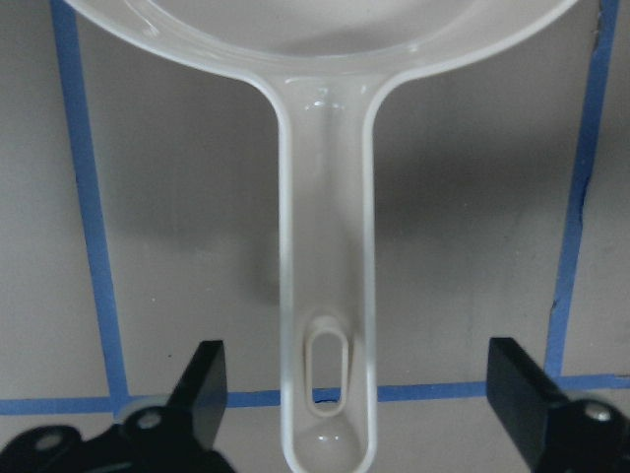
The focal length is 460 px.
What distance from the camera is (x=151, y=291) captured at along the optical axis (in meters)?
0.231

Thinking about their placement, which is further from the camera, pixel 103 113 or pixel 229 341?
pixel 229 341

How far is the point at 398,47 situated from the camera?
198 mm

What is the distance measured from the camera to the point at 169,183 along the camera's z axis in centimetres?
21.6

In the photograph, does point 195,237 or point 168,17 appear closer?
point 168,17

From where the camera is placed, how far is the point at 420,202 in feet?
0.734

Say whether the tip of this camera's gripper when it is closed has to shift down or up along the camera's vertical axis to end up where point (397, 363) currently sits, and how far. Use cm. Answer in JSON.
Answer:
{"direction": "down", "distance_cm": 3.0}

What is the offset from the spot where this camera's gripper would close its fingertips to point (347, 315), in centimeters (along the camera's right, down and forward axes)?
(-0.2, -0.9, 1.0)

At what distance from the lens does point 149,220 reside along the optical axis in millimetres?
221

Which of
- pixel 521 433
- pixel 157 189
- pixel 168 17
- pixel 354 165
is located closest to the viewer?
pixel 521 433

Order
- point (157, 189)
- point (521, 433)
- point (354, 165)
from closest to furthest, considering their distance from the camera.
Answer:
1. point (521, 433)
2. point (354, 165)
3. point (157, 189)

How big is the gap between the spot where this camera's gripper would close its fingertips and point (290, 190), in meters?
0.060

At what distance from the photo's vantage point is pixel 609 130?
219mm

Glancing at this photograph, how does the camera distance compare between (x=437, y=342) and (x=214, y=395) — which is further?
(x=437, y=342)

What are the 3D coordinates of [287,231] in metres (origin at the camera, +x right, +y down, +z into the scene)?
(-0.013, -0.002, 0.168)

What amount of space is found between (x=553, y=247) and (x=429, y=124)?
91 mm

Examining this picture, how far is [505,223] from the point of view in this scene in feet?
0.750

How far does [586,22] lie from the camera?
0.673 feet

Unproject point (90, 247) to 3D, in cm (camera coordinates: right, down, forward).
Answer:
(-11.3, 0.6, 22.3)

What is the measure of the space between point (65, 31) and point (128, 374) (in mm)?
168

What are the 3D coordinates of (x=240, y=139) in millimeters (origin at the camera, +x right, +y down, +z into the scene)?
(-38, -44, 212)

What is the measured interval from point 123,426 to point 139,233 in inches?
5.55

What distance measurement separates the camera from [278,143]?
0.702 ft

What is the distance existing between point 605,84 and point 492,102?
0.176 ft

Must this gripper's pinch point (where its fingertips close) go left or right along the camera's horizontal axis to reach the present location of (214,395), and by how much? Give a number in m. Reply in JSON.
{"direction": "left", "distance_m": 0.042}

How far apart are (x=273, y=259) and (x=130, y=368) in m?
0.097

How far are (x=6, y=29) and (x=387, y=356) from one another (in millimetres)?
233
